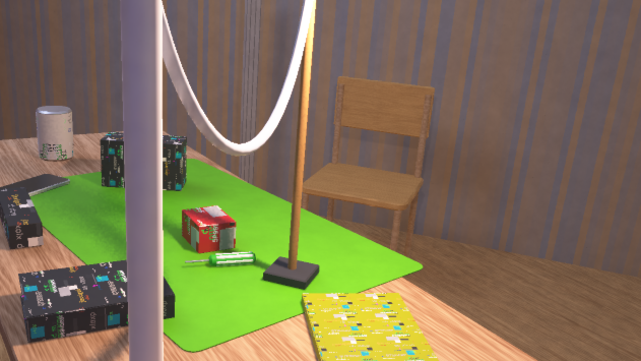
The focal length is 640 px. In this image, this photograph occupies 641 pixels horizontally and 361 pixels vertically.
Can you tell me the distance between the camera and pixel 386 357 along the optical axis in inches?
28.88

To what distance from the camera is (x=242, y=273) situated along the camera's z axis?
93.7 centimetres

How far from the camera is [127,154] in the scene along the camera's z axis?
0.497 meters

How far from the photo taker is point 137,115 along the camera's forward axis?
48.5 cm

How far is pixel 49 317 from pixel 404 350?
41.5 centimetres

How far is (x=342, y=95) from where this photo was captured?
110.90 inches

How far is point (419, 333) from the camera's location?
0.792 m

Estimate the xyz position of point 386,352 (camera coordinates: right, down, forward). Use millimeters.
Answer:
(77, 200, 744)

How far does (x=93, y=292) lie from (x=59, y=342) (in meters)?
0.074

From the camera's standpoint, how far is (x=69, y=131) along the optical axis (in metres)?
1.389

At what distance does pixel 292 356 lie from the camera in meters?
0.744

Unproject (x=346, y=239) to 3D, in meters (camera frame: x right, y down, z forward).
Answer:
(0.045, 0.101, 1.091)

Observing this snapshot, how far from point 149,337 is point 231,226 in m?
0.462

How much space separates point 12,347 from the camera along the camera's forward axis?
0.714 meters

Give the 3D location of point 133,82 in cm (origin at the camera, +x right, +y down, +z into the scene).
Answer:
(-14.0, -7.3, 47.8)

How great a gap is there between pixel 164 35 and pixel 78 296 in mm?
405
